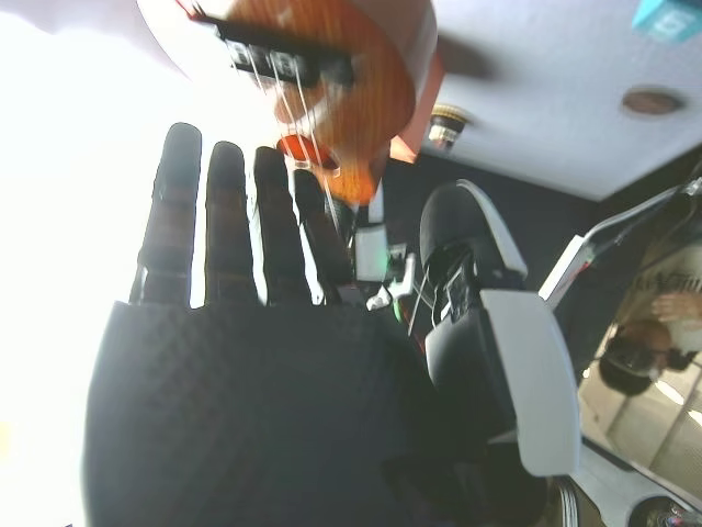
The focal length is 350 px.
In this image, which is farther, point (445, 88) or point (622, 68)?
point (445, 88)

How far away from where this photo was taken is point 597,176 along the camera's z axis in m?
0.501

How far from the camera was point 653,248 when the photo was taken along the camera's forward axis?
0.850m

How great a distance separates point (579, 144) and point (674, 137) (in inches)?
3.93

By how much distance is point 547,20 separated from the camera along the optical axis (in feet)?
0.857

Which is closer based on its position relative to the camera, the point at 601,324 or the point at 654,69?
the point at 654,69

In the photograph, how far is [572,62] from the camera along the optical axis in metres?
0.296

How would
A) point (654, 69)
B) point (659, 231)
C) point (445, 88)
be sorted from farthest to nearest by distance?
point (659, 231) → point (445, 88) → point (654, 69)

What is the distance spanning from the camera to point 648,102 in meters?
0.312

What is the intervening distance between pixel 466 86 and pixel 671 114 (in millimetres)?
201

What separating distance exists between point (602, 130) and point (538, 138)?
0.084 m

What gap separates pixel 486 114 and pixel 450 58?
114 mm

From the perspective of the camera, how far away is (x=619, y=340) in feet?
3.034

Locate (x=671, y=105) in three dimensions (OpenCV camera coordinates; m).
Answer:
(0.292, -0.155, 0.303)

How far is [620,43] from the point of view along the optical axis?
25.8 cm

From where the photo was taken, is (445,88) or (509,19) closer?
(509,19)

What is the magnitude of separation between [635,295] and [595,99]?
0.808 meters

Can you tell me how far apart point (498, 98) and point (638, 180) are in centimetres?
25.3

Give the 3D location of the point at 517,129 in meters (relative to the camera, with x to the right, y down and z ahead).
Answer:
(0.214, -0.191, 0.450)

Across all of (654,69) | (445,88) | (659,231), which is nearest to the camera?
(654,69)

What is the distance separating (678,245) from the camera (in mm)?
794

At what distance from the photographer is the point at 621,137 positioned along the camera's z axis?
0.382 metres

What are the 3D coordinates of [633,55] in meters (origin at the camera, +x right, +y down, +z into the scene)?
(0.224, -0.176, 0.265)
